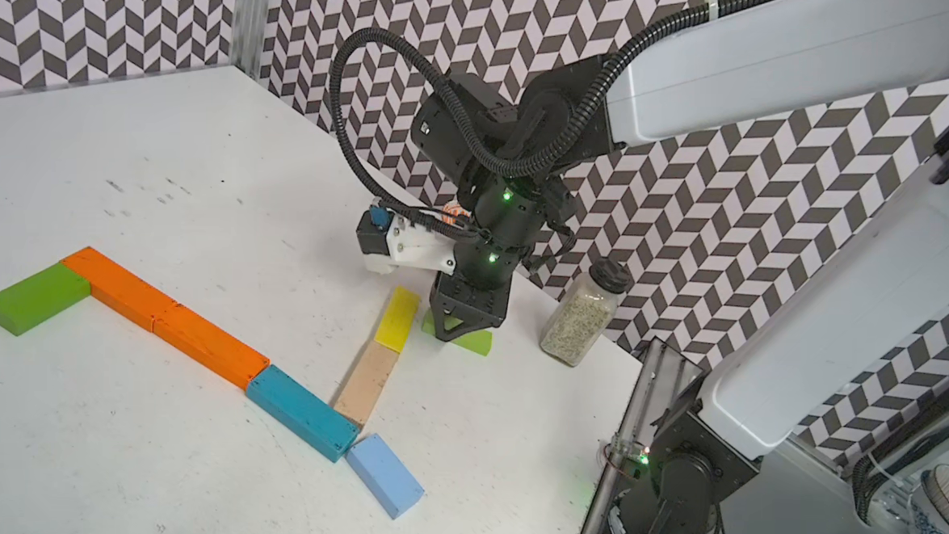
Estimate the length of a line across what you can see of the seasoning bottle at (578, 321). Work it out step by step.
Real span ≈ 11.8 cm
Endpoints: (556, 358), (615, 260)
Apparent span = sqrt((615 - 556)^2 + (358 - 260)^2) = 114 px
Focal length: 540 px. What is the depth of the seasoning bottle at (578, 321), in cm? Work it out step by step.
Depth = focal length * real span / apparent span = 540 * 11.8 / 114 = 55.9 cm
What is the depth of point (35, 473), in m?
0.33
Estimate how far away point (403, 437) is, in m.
0.46
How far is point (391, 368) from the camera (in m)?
0.51
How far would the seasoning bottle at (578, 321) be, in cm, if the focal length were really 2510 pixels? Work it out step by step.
Depth = focal length * real span / apparent span = 2510 * 11.8 / 114 = 259.8 cm
